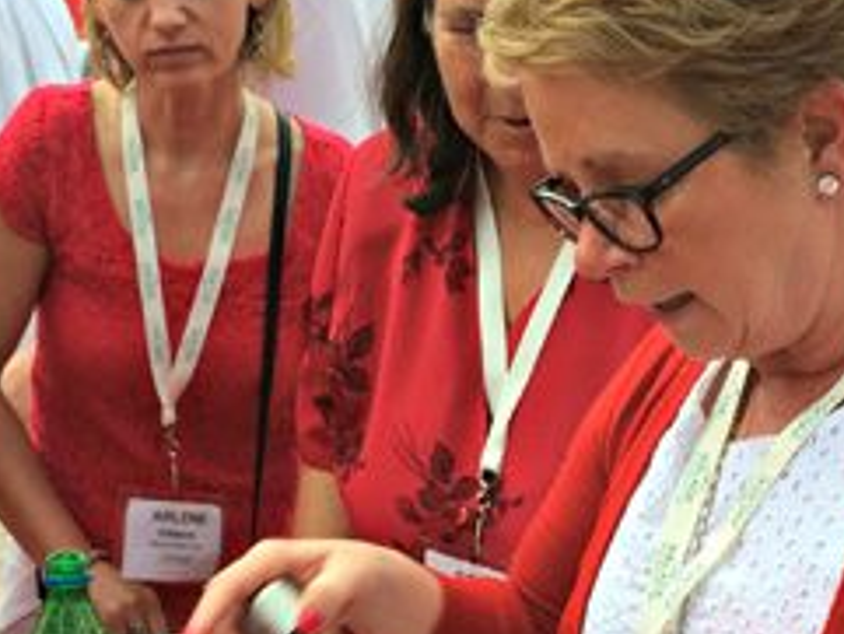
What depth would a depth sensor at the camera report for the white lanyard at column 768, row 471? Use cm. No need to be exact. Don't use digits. one hundred twenty-eight centimetres
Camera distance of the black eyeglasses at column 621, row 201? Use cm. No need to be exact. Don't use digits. one hundred twenty-six centimetres
